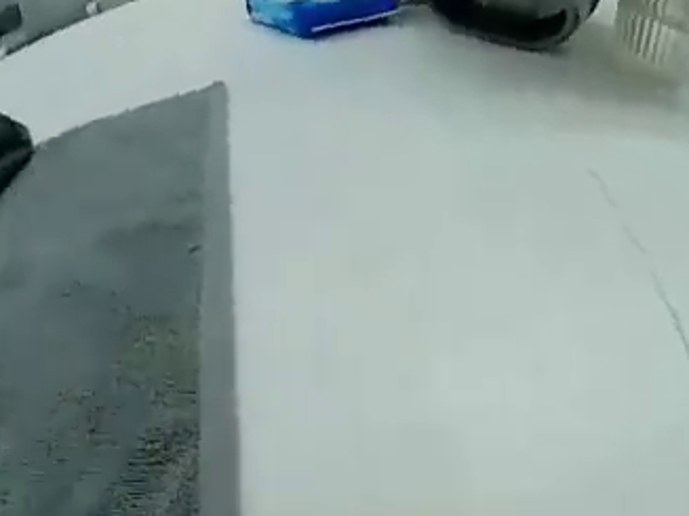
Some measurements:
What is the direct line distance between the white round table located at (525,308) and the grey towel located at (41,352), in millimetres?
205
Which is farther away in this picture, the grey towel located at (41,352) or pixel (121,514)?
grey towel located at (41,352)
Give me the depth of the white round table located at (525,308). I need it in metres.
0.157
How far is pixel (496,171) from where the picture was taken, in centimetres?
21.7
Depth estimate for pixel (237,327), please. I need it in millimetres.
162
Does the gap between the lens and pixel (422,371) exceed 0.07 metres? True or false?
true
